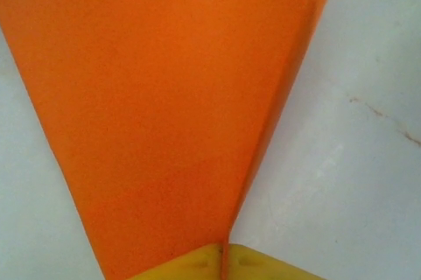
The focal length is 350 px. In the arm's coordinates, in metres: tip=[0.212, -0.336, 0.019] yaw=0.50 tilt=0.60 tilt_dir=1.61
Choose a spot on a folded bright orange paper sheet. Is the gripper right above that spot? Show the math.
Folded bright orange paper sheet: pixel (165, 82)
Going straight down, the gripper lands at: (223, 261)
Offset right in the image ≈ -0.016 m
Offset up in the image ≈ 0.048 m
Image right, in the arm's axes = (cos(yaw), sin(yaw)) = (cos(0.50), sin(0.50)) = (0.878, 0.479)
Image up, in the arm's axes = (-sin(yaw), cos(yaw)) = (-0.479, 0.878)
Move = offset right · image right + offset up · image up = -0.016 · (0.878, 0.479) + 0.048 · (-0.479, 0.878) = (-0.037, 0.034) m
Goal = tip + move = (0.212, -0.336) + (-0.037, 0.034) = (0.175, -0.302) m
Distance to move = √((-0.037)² + 0.034²) = 0.050 m
Lined up (within 0.02 m)? 0.050 ≥ 0.02, so no
